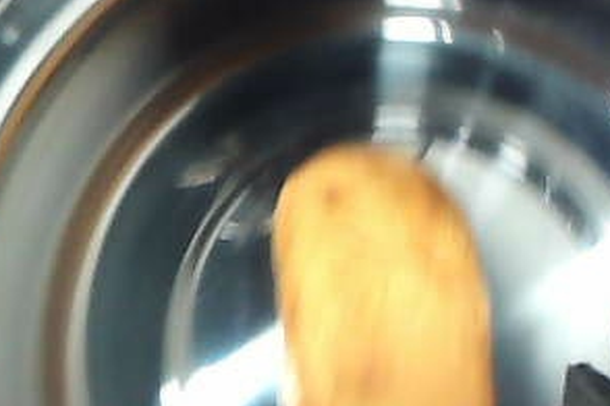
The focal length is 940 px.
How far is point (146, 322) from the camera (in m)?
0.270
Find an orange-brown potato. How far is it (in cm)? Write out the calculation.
Position in the image: (384, 338)
Edges: (284, 345), (493, 331)
Apparent size = √((493 - 284)² + (345 - 331)²) = 209 px
Actual size ≈ 5.1 cm
Distance = focal length × actual size / apparent size = 940 × 5.1 / 209 = 22.9 cm
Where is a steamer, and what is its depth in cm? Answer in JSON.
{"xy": [50, 197], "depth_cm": 22.8}
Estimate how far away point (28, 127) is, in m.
0.217
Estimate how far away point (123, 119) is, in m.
0.235
